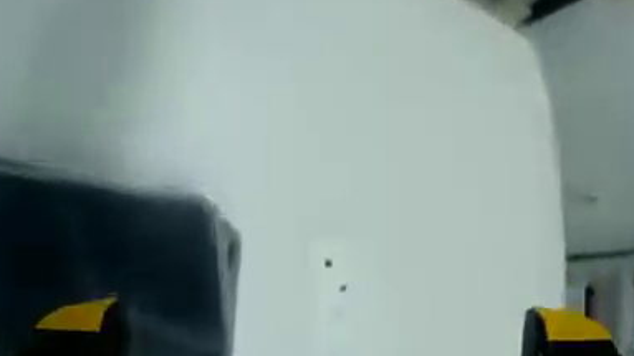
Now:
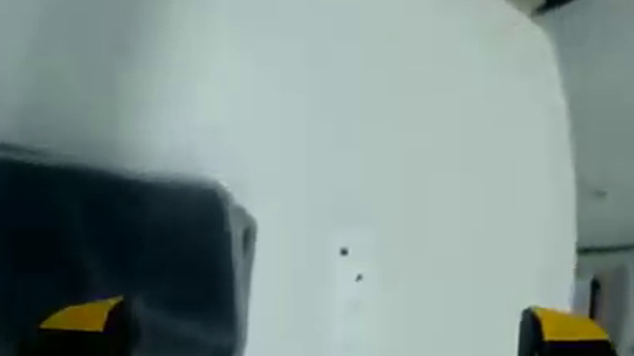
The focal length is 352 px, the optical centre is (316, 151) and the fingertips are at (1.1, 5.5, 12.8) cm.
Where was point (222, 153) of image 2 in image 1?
[209, 167]
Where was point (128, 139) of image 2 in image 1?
[118, 155]
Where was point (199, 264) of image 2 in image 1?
[186, 276]
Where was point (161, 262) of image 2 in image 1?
[150, 271]
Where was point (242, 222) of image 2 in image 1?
[227, 236]
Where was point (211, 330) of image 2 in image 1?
[197, 336]
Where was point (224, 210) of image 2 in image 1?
[209, 224]
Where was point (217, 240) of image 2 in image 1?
[202, 255]
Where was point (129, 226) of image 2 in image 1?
[119, 239]
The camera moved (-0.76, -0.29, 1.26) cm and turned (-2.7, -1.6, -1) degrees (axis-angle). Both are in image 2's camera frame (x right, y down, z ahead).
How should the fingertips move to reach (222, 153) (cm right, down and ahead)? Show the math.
Match in image 1: (209, 167)
Lens distortion: small
Without the rotation = (209, 167) rotated by (2.7, 1.6, 1) degrees = (220, 149)
Shift in y = 149 - 153 = -4 px, too small to triangulate
Depth ≈ 30.0 cm
Right of the camera ≈ -8.2 cm
Down from the camera ≈ 0.2 cm
From the fingertips = (right, down, depth) - fingertips = (-8.2, 0.2, 30.0) - (1.1, 5.5, 12.8) = (-9.3, -5.3, 17.2) cm
Is that point where the fingertips would close? no
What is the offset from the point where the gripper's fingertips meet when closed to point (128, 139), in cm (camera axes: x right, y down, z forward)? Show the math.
Match in image 1: (118, 155)
Lens distortion: too large to triangulate
Depth ≈ 26.4 cm
Right of the camera ≈ -15.8 cm
Down from the camera ≈ -0.9 cm
From the fingertips = (right, down, depth) - fingertips = (-15.8, -0.9, 26.4) - (1.1, 5.5, 12.8) = (-16.9, -6.4, 13.6) cm
Is that point where the fingertips would close? no
